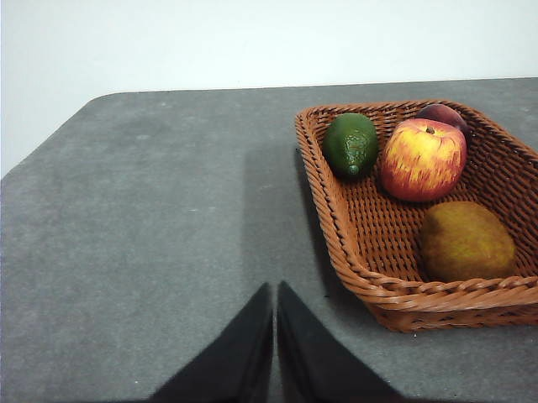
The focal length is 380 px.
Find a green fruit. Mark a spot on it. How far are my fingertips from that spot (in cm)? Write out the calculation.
Where the fingertips would meet: at (278, 293), depth ≈ 12.3 cm
Green fruit: at (351, 144), depth ≈ 36.1 cm
Forward = object depth − fingertip depth = 36.1 − 12.3 = 23.8 cm
Right of the fingertips ≈ 7.1 cm
Down from the fingertips ≈ -8.4 cm
Distance = √(forward² + right² + down²) = √(23.8² + 7.1² + (-8.4)²) = 26.2 cm
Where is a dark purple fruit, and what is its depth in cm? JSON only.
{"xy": [441, 113], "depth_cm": 37.1}
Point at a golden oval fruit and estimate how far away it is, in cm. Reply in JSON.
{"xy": [467, 242], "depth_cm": 24.2}
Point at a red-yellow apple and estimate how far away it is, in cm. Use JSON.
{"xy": [422, 159], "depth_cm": 31.4}
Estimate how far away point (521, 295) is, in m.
0.193
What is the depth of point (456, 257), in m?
0.242
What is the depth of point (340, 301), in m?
0.269
